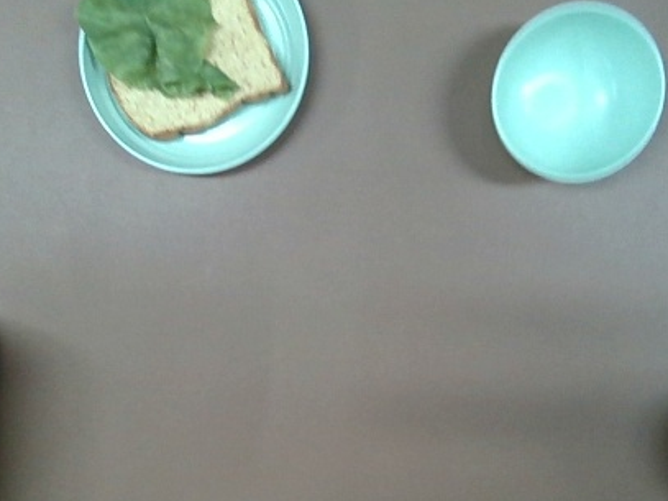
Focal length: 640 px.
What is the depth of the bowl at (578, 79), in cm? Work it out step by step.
Actual size ≈ 14.1 cm
Edge pixels: (567, 181), (590, 0)
Size in pixels = √((590 − 567)² + (181 − 0)²) = 182 px
Depth = focal length × actual size ÷ size in pixels = 640 × 14.1 ÷ 182 = 49.6 cm
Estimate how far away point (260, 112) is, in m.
0.561
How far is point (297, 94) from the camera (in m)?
0.545
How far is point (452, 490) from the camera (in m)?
0.616
